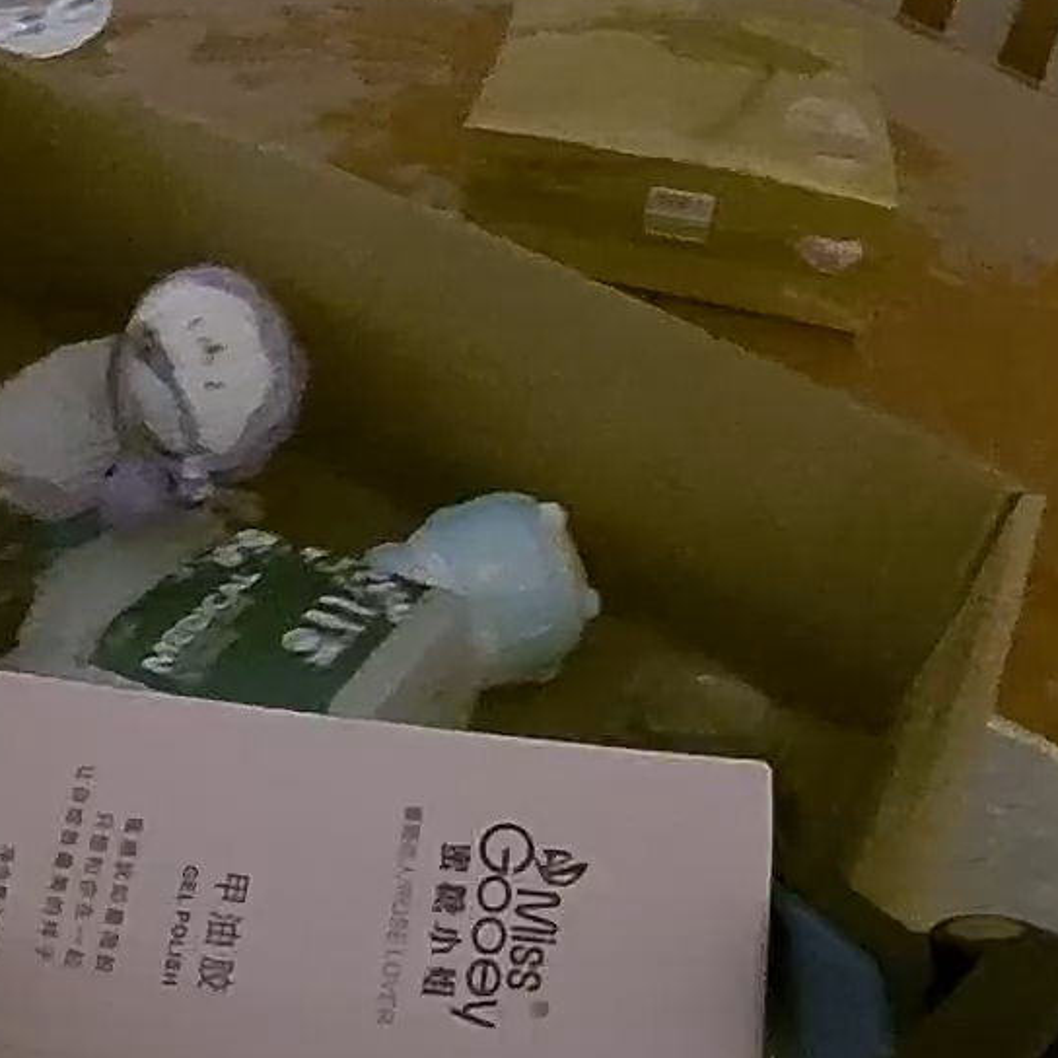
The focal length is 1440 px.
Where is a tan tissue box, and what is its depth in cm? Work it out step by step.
Location: (687, 148)
Edges: (476, 95), (899, 184)
Apparent size = √((899 - 476)² + (184 - 95)²) = 432 px
Physical size ≈ 12.6 cm
Distance from the camera = focal length × physical size / apparent size = 1440 × 12.6 / 432 = 42.0 cm
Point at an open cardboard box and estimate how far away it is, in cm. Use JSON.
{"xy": [588, 386], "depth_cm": 30.2}
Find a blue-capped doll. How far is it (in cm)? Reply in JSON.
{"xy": [493, 586], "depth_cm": 31.6}
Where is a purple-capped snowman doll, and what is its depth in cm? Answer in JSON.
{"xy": [209, 364], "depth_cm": 31.7}
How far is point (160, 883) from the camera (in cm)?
11.3
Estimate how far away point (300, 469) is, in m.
0.377
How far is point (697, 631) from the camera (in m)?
0.337
